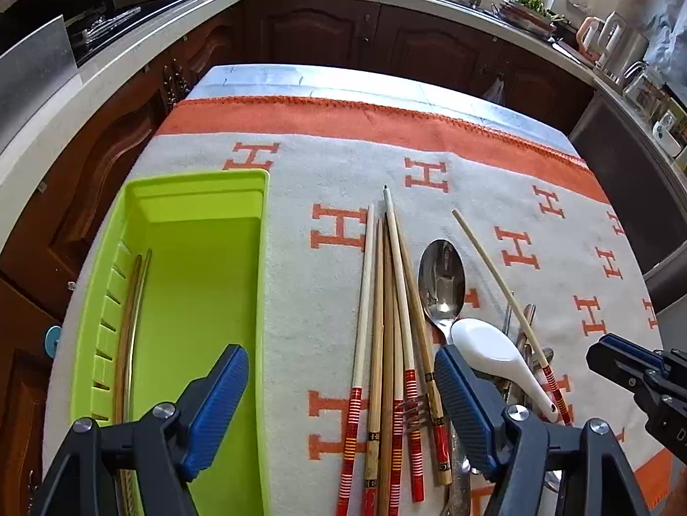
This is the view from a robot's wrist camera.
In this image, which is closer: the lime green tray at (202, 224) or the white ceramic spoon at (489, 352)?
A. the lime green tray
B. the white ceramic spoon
B.

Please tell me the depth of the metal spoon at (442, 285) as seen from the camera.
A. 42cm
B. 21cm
B.

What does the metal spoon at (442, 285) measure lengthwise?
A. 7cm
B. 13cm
A.

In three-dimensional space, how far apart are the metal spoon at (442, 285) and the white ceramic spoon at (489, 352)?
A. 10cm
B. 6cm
B.

